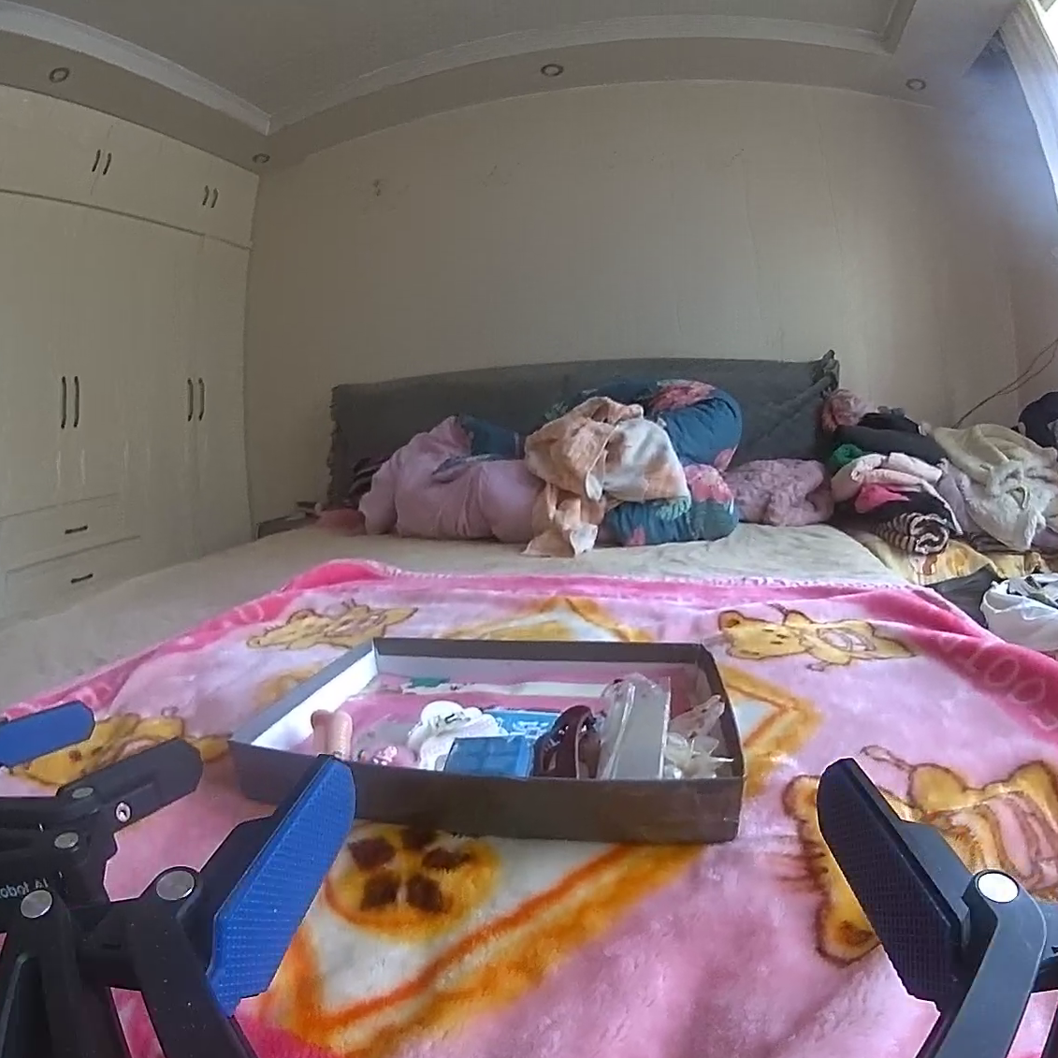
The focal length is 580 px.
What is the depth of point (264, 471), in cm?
271.9
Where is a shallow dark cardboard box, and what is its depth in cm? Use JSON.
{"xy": [602, 811], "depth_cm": 27.5}
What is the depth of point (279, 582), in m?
1.091
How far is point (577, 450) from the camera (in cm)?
134.4
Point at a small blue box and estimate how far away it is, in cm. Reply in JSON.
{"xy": [473, 757], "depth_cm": 29.0}
